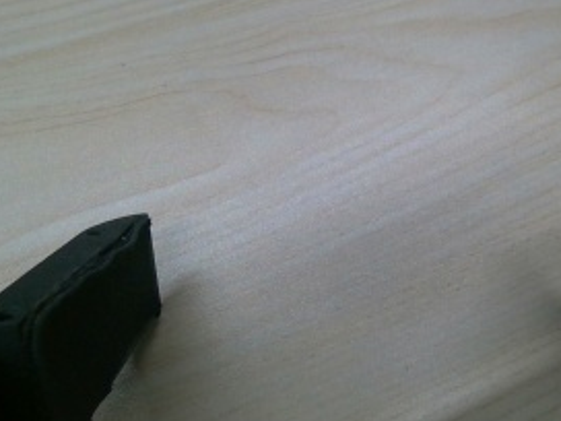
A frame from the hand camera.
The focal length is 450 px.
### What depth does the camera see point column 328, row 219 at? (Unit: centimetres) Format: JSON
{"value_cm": 10.8}

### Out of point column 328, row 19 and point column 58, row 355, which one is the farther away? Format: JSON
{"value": "point column 328, row 19"}

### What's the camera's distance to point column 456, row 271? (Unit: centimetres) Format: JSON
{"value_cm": 9.9}

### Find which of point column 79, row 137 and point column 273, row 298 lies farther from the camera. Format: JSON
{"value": "point column 79, row 137"}

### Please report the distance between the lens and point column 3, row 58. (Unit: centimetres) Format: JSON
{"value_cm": 14.1}

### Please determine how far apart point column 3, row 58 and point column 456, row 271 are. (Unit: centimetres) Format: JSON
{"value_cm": 14.2}

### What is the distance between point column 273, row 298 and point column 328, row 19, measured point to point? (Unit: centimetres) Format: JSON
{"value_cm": 8.9}

